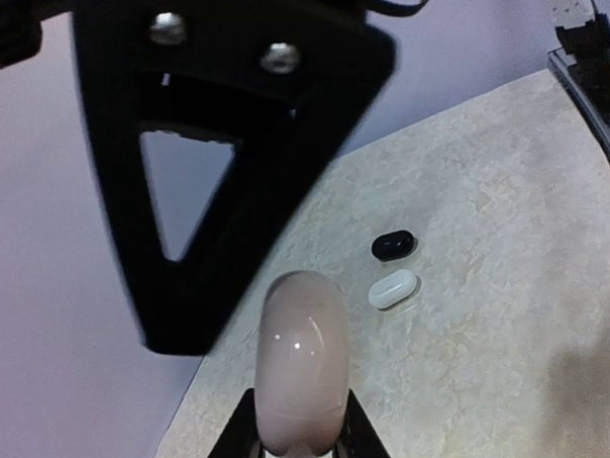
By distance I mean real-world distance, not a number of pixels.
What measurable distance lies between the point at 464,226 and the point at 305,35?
43.1 centimetres

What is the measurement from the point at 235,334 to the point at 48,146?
1.653 feet

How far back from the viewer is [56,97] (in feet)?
1.727

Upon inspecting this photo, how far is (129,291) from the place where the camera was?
0.063 metres

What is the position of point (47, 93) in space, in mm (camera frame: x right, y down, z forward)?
(-508, -268, 514)

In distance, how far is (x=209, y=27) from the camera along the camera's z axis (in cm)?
5.3

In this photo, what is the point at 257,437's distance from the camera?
0.236ft

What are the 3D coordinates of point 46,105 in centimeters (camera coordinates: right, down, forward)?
(-50.1, -24.0, 51.0)

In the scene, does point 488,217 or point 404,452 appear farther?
point 488,217

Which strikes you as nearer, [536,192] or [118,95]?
[118,95]

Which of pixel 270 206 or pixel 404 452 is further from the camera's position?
pixel 404 452

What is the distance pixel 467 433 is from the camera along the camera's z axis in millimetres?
248

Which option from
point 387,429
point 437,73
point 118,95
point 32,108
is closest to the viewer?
point 118,95

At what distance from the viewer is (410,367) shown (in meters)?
0.340

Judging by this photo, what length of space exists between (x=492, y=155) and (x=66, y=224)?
72.9 cm

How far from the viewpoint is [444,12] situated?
0.578m

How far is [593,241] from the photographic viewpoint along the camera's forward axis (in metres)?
0.277

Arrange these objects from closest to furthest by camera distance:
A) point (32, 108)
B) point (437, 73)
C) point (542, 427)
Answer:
1. point (542, 427)
2. point (32, 108)
3. point (437, 73)

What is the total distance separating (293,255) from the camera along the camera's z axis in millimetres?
682

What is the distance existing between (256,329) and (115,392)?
0.284m

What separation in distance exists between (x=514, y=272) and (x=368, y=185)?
390 mm

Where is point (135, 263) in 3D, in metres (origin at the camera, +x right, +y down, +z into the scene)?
(-0.033, 0.007, 0.062)

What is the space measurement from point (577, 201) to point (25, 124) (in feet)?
2.857
